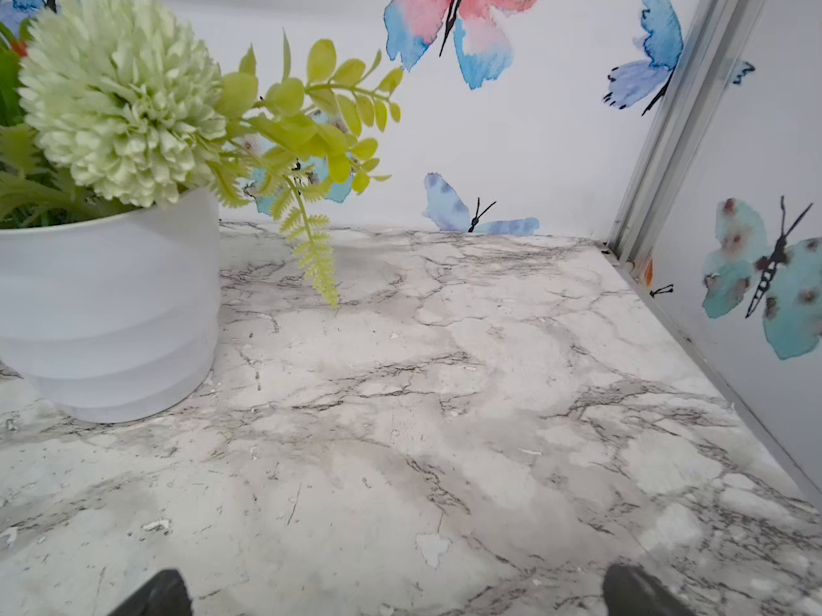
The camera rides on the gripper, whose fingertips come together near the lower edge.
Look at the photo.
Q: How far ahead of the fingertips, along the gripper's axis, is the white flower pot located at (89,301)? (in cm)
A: 10.2 cm
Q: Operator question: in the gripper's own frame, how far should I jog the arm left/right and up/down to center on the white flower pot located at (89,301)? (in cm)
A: 12.2 cm left, 2.5 cm up
